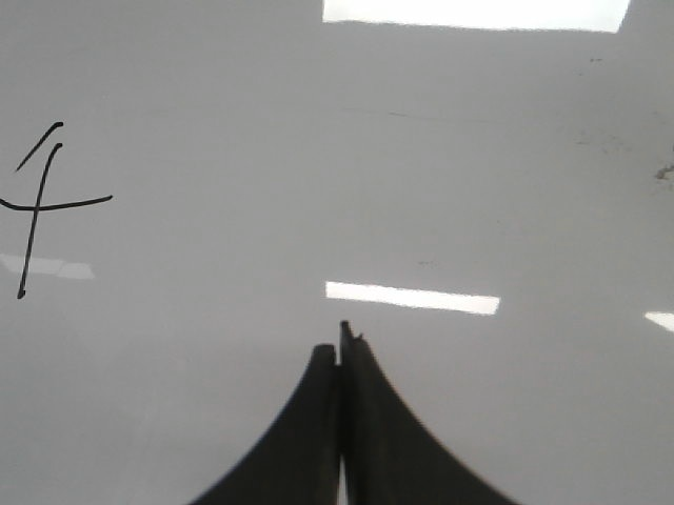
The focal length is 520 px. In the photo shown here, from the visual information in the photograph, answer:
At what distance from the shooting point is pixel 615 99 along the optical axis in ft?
1.112

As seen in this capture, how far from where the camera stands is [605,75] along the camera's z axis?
342 mm

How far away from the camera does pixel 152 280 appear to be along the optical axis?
1.117 feet

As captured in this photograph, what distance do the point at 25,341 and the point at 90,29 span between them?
21.9cm

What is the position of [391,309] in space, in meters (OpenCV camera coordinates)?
(0.036, 0.044, 0.327)

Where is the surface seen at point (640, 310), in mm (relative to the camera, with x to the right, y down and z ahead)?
(186, 43, 316)

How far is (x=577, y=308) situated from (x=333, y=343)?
0.495 ft

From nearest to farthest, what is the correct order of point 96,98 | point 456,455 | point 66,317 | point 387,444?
point 387,444 < point 456,455 < point 66,317 < point 96,98

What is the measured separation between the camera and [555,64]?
13.59 inches

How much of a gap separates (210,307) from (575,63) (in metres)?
0.288

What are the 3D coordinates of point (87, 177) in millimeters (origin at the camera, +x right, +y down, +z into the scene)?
(-167, -43, 355)

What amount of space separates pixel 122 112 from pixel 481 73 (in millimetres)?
246

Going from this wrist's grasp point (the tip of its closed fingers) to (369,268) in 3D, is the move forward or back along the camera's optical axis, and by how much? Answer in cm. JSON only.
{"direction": "forward", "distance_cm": 21.5}

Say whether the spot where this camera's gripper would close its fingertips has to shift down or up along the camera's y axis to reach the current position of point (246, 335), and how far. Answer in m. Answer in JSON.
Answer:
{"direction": "down", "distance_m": 0.028}

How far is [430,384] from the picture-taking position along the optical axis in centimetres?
31.8

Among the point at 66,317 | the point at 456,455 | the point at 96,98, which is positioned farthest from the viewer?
the point at 96,98

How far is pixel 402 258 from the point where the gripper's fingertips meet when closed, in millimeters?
219

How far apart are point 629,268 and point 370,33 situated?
0.226 m

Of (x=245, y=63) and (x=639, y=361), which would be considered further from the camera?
(x=245, y=63)

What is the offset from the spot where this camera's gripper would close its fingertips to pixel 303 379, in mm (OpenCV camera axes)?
(-8, -7, -22)

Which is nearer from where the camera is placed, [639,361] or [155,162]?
[639,361]

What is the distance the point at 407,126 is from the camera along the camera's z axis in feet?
1.133

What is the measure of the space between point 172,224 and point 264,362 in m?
0.110

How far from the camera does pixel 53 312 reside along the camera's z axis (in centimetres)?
34.1

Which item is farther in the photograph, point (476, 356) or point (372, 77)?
point (372, 77)

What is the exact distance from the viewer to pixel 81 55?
1.214 feet

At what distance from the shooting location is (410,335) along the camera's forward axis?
1.061ft
